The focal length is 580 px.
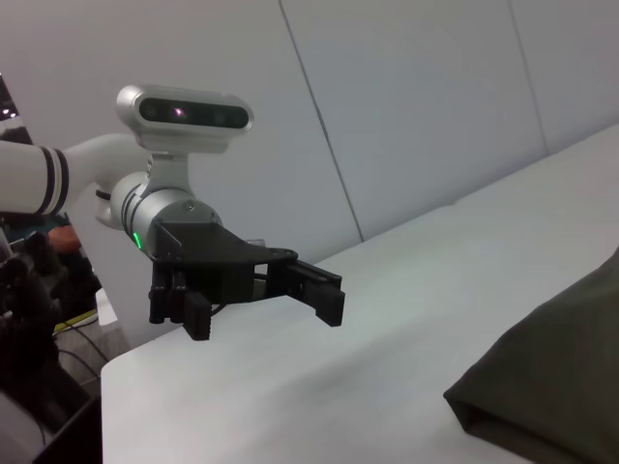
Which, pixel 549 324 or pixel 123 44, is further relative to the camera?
pixel 123 44

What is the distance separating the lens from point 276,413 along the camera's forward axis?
0.528 m

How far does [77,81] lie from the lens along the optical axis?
804mm

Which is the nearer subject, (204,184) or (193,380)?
(193,380)

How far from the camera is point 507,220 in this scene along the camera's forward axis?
806 millimetres

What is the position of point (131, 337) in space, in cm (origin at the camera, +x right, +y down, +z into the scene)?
(-27.6, 15.5, 88.4)

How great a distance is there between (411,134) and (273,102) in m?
0.243

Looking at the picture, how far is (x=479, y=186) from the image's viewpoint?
1035 millimetres

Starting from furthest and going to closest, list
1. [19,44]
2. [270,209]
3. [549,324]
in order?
[270,209]
[19,44]
[549,324]

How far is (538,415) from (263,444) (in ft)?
0.719

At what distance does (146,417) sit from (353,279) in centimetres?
32.3

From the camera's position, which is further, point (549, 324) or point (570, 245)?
point (570, 245)

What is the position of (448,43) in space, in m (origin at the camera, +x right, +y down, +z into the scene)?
(0.219, -0.316, 0.971)

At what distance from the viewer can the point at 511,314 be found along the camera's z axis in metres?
0.550

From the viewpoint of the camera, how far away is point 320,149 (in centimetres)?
93.1

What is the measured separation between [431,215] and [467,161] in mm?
130

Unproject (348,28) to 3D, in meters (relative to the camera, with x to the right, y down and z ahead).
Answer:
(0.052, -0.319, 0.912)

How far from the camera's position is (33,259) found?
160.9 cm

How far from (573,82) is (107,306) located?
931 millimetres

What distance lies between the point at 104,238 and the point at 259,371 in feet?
1.194

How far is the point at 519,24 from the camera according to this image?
39.74 inches

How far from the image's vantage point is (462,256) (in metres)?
0.738

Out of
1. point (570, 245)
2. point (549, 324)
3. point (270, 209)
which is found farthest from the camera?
point (270, 209)
